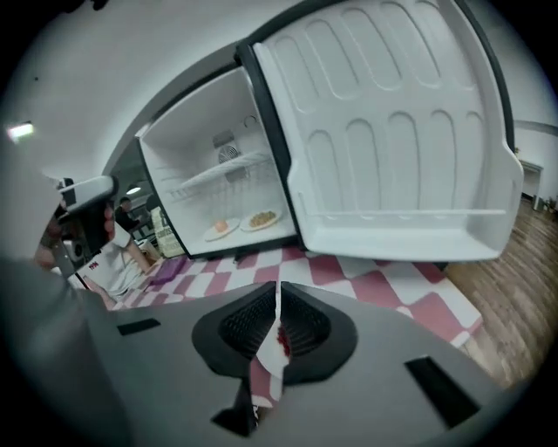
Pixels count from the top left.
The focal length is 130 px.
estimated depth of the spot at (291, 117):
7 in
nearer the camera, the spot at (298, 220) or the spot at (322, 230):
The spot at (298, 220)
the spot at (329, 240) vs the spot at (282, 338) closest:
The spot at (282, 338)
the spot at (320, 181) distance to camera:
8 in
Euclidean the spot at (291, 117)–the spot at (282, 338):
13 in
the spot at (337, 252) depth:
8 in
